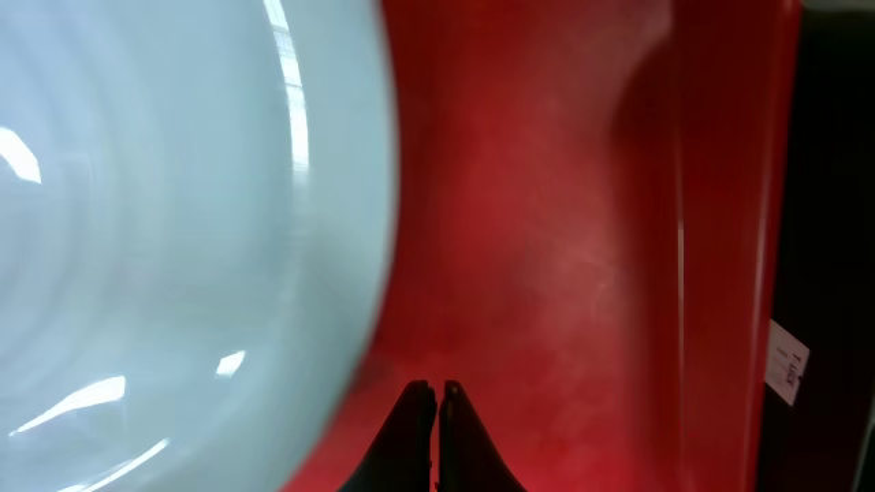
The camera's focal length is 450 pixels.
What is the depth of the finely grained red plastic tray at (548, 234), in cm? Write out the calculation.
Real size ≈ 8.6 cm
Edge pixels: (400, 232), (773, 267)
Apparent size = √((773 - 400)² + (267 - 232)²) = 375 px
Distance from the camera = focal length · real size / apparent size = 450 · 8.6 / 375 = 10.3 cm
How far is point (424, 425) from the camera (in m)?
0.074
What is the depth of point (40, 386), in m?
0.093
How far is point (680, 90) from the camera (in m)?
0.098
